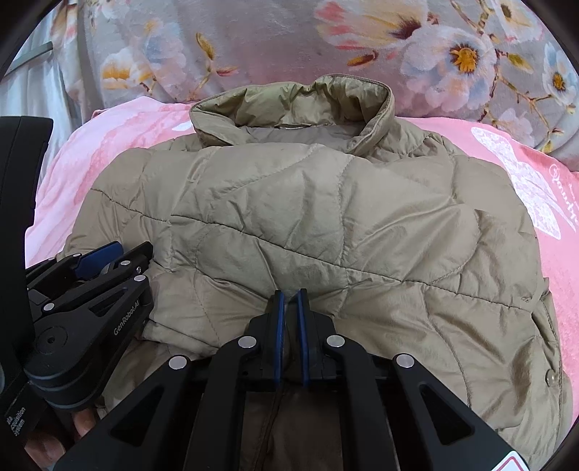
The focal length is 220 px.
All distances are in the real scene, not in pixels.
Report the point-to-point distance between point (x=243, y=64) and point (x=320, y=244).
Answer:
40.7 cm
what is distance of point (x=316, y=60) to the camera
Answer:
28.3 cm
Where along the depth axis is point (x=439, y=123), counting from the camera?
Answer:
31.0 cm
From where this photo was taken, how far away is point (x=301, y=284)?
Answer:
11.5 cm
What's the depth to point (x=118, y=149)?
Answer:
29.2 cm
How far is point (x=320, y=244) from me, looking through this camera?
Answer:
11.4 cm
What's the distance from my viewpoint to point (x=422, y=379)?
Answer:
5.3 cm
